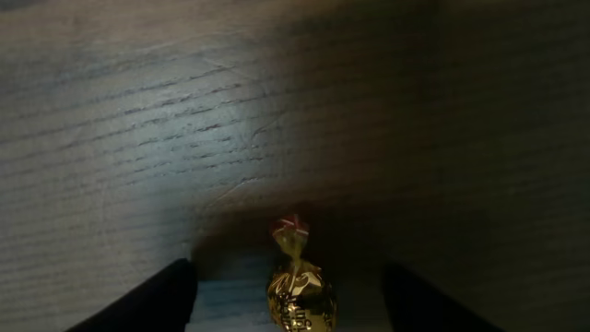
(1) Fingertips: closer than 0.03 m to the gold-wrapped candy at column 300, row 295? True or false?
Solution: true
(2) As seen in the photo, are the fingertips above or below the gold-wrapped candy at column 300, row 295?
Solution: above
